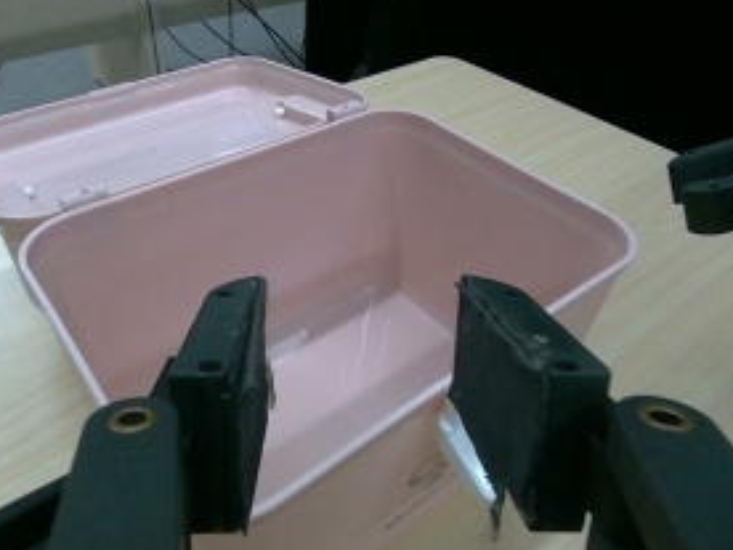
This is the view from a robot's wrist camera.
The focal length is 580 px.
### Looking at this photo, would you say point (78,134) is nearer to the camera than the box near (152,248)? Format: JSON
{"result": false}

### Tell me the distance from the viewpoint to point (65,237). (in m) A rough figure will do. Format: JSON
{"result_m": 0.23}

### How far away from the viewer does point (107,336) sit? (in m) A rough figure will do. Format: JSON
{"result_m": 0.27}

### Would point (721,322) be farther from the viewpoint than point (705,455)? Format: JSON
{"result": true}

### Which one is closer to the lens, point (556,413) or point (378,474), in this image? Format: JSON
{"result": "point (556,413)"}

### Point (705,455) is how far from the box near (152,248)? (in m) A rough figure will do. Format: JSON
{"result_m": 0.25}

